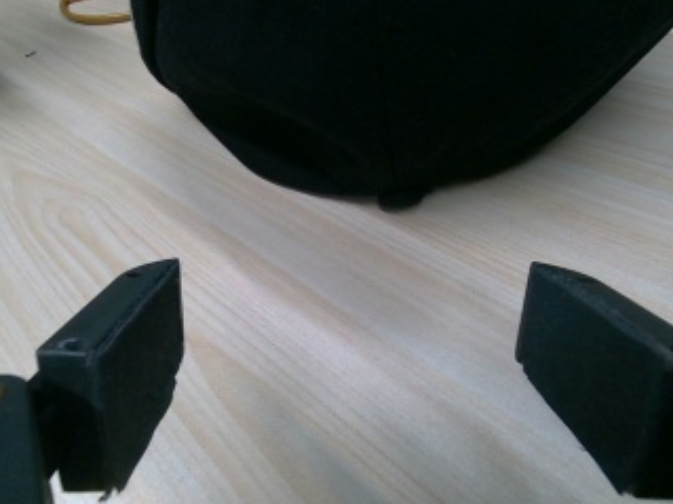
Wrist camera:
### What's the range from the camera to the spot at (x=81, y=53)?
The distance from the camera to the spot at (x=81, y=53) is 31.2 cm.

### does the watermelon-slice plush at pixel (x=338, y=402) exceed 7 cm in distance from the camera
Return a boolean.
I can't answer that: there isn't a watermelon-slice plush in the photo.

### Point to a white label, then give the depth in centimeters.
No white label in view, so I can't say.

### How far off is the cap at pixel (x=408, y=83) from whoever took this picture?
The distance between the lens and the cap at pixel (x=408, y=83) is 12.9 cm.

